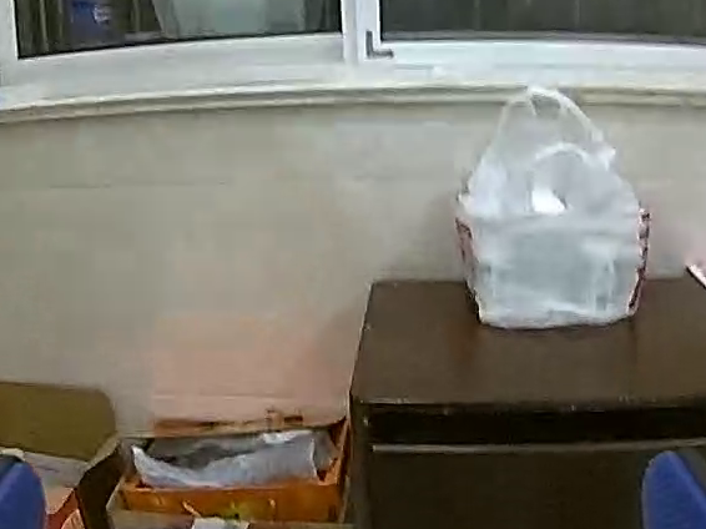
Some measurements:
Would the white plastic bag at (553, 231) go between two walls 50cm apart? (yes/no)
yes
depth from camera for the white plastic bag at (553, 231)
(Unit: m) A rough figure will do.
0.99m
